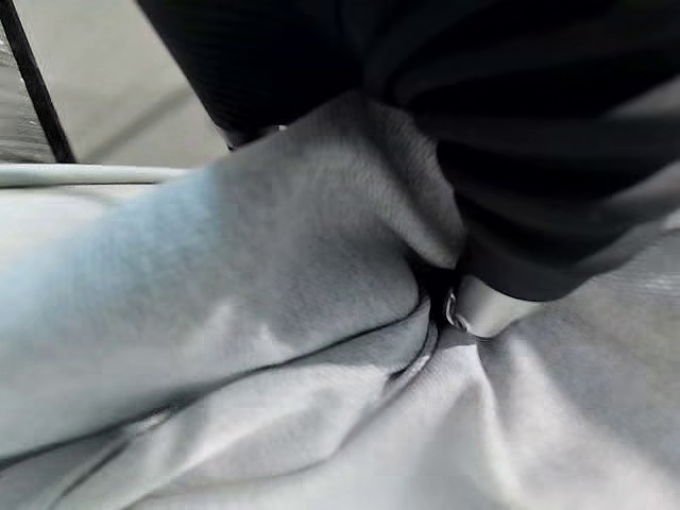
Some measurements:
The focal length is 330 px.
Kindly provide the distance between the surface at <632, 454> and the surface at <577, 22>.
0.106 metres
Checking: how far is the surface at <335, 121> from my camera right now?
0.069 metres
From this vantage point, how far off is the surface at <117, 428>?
0.090 metres
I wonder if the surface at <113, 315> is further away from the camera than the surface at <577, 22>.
yes
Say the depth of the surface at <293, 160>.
0.071 metres
